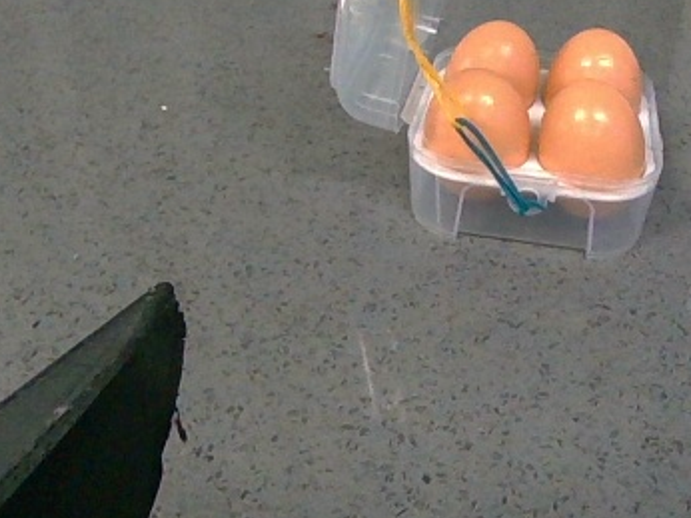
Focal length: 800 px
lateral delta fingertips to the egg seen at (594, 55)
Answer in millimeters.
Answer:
57 to the right
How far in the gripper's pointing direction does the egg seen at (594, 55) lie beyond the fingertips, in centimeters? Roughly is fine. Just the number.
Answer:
23
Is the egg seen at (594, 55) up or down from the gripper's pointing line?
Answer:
down
